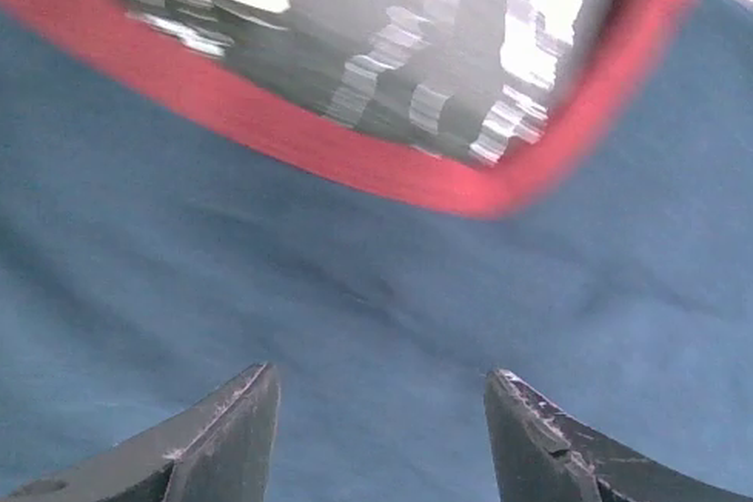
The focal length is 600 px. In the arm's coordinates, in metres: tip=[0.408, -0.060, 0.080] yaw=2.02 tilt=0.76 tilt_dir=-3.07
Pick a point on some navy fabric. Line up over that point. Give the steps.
Navy fabric: at (125, 257)
Going straight down, the gripper lands at: (318, 332)
Gap right in the picture ~ -0.061 m
Gap up in the picture ~ 0.027 m
Picture right, in the arm's axes = (cos(yaw), sin(yaw)) = (cos(2.02), sin(2.02)) = (-0.434, 0.901)
Picture up, in the arm's axes = (-sin(yaw), cos(yaw)) = (-0.901, -0.434)
Move = gap right * picture right + gap up * picture up = -0.061 * (-0.434, 0.901) + 0.027 * (-0.901, -0.434) = (0.002, -0.067) m
Goal = tip + move = (0.408, -0.060) + (0.002, -0.067) = (0.410, -0.127) m
Distance to move = sqrt(0.002**2 + (-0.067)**2) = 0.067 m
Lined up to begin with (within 0.02 m)? 0.067 >= 0.02, so no
